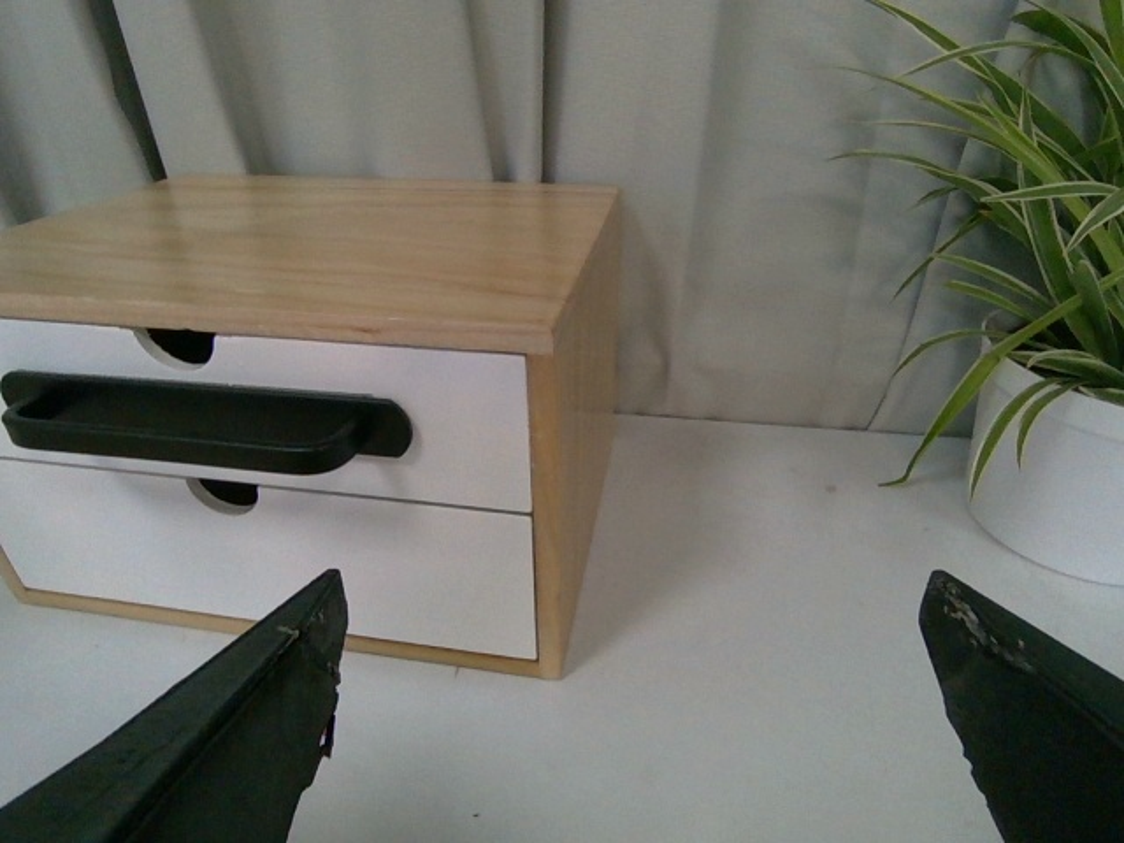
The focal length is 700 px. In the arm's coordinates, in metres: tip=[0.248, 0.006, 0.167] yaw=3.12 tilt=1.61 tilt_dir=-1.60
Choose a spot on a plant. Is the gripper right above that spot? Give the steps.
Plant: pixel (1054, 464)
Spot straight below the gripper: below the image
Offset right in the image ≈ 0.290 m
Offset up in the image ≈ 0.285 m
Image right, in the arm's axes = (cos(yaw), sin(yaw)) = (cos(3.12), sin(3.12)) = (-1.000, 0.022)
Image up, in the arm's axes = (-sin(yaw), cos(yaw)) = (-0.022, -1.000)
Move = offset right · image right + offset up · image up = 0.290 · (-1.000, 0.022) + 0.285 · (-0.022, -1.000) = (-0.296, -0.279) m
Goal = tip + move = (0.248, 0.006) + (-0.296, -0.279) = (-0.048, -0.273) m
Length of the move = √((-0.296)² + (-0.279)²) = 0.407 m
Lined up (within 0.02 m)? 0.407 ≥ 0.02, so no
